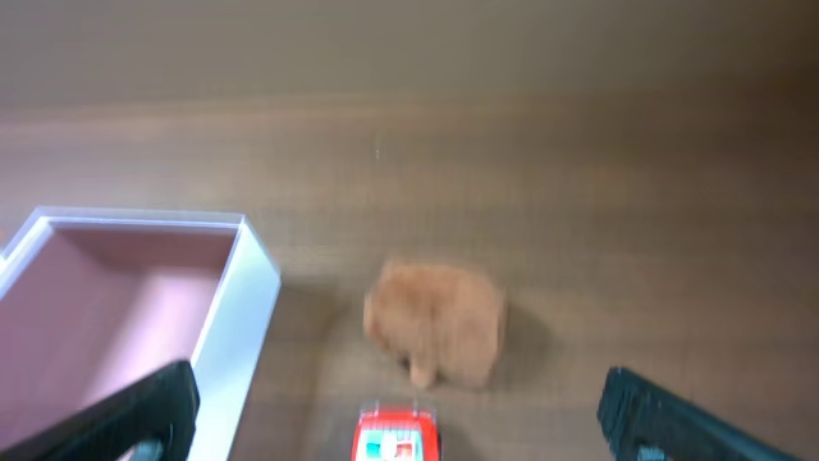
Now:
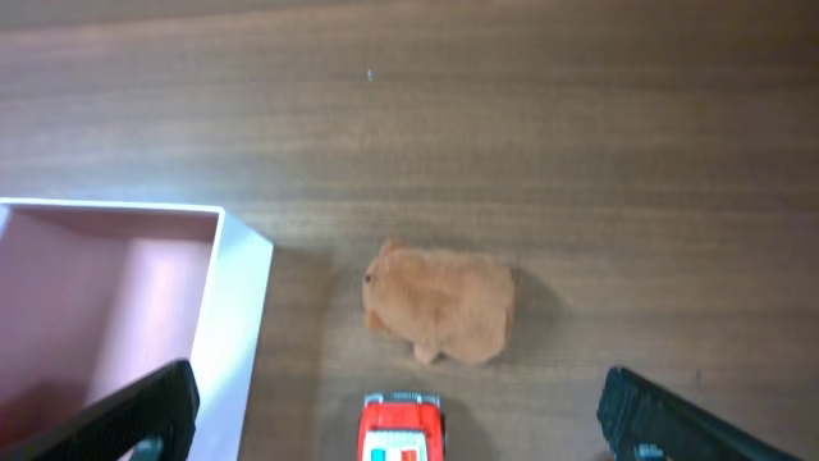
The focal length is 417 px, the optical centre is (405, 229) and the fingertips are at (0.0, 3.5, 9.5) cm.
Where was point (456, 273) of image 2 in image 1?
[450, 277]
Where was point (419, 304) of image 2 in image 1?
[417, 304]
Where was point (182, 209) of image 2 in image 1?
[204, 226]
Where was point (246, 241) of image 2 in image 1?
[258, 262]
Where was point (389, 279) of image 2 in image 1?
[390, 285]
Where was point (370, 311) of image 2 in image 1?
[370, 321]
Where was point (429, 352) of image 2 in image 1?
[425, 372]
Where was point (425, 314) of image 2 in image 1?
[422, 313]
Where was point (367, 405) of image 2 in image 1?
[363, 416]
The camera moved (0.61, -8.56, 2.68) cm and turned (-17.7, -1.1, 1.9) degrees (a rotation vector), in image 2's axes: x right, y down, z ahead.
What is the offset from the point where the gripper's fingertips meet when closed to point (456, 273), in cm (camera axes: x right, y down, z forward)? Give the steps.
Match in image 1: (450, 277)
Lens distortion: small
Corrected for the turn = (450, 277) rotated by (17.7, 1.1, -1.9) degrees = (458, 145)
Shift in y = 145 - 273 = -128 px
Pixels from centre = 145 - 229 = -84 px
Depth = (focal length × move down - pixels from centre × move ahead) / shift = (417 × (-8.56) - (-84) × 2.68) / (-128) = (-3569.52 - (-225.12)) / (-128) = -3344.4 / (-128) = 26.1 cm
Right of the camera = (x - centre x) × depth / focal length = (456 - 405) × 26.1 / 417 = 3.2 cm
Down from the camera = (y - centre y) × depth / focal length = (273 - 229) × 26.1 / 417 = 2.8 cm
Offset = (right, down, depth) - fingertips = (3.2, 2.8, 26.1) - (0.0, 3.5, 9.5) = (3.2, -0.7, 16.6) cm
Would closing now pinch that exact spot? no
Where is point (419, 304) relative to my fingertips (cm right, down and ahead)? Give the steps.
Match in image 1: (417, 304)
Lens distortion: small
Corrected for the turn = (417, 304) rotated by (17.7, 1.1, -1.9) degrees = (425, 174)
Shift in y = 174 - 304 = -130 px
Pixels from centre = 174 - 229 = -55 px
Depth = (focal length × move down - pixels from centre × move ahead) / shift = (417 × (-8.56) - (-55) × 2.68) / (-130) = (-3569.52 - (-147.4)) / (-130) = -3422.12 / (-130) = 26.3 cm
Right of the camera = (x - centre x) × depth / focal length = (419 - 405) × 26.3 / 417 = 0.9 cm
Down from the camera = (y - centre y) × depth / focal length = (304 - 229) × 26.3 / 417 = 4.7 cm
Offset = (right, down, depth) - fingertips = (0.9, 4.7, 26.3) - (0.0, 3.5, 9.5) = (0.9, 1.2, 16.8) cm
Would closing now pinch that exact spot? no
